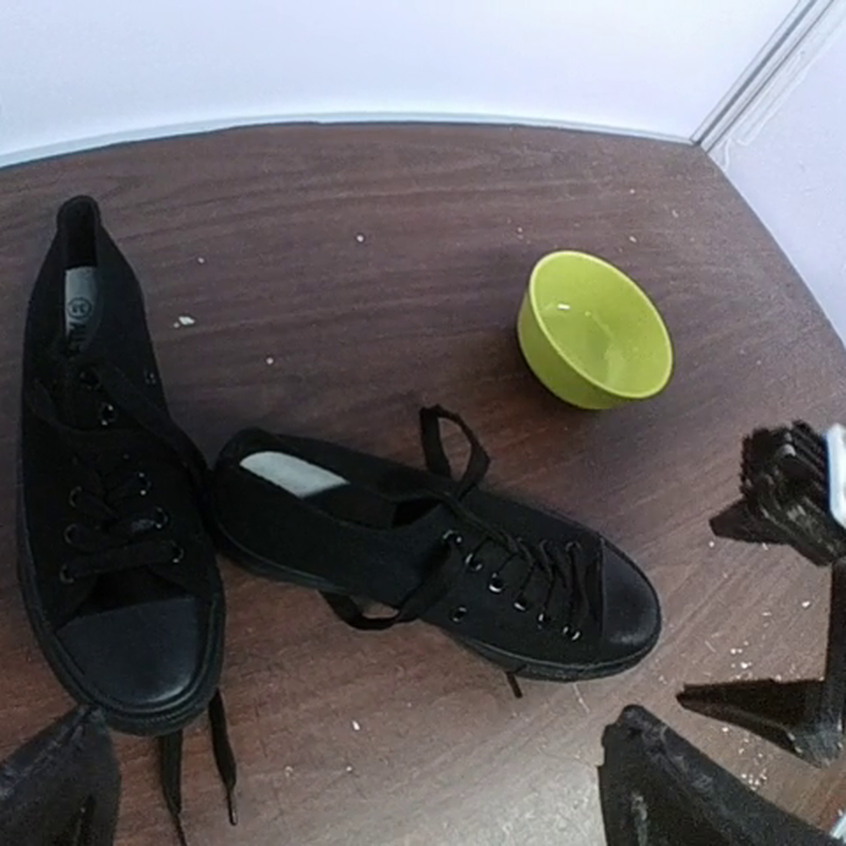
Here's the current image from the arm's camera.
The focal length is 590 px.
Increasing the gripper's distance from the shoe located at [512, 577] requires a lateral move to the left.
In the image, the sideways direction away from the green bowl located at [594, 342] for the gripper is left.
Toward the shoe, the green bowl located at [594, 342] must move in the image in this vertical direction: down.
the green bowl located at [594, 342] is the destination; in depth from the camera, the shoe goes farther
